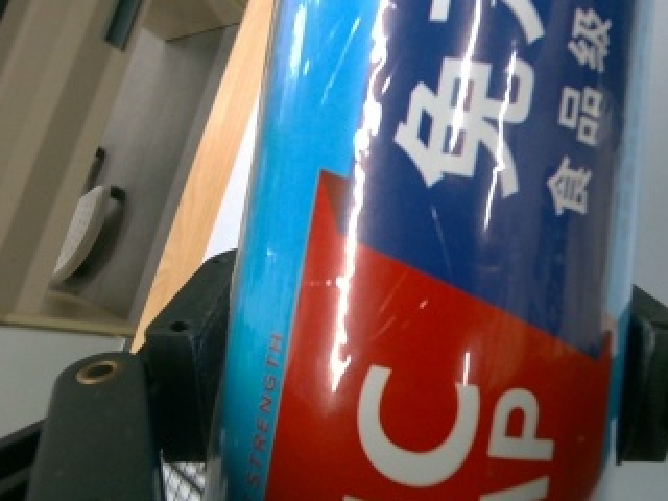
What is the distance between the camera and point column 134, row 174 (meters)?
1.698

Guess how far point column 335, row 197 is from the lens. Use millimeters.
61

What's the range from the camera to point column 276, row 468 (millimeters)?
62

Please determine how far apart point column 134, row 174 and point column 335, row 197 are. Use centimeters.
181.5

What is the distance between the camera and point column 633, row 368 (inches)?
2.9

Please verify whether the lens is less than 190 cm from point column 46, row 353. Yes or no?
Yes.

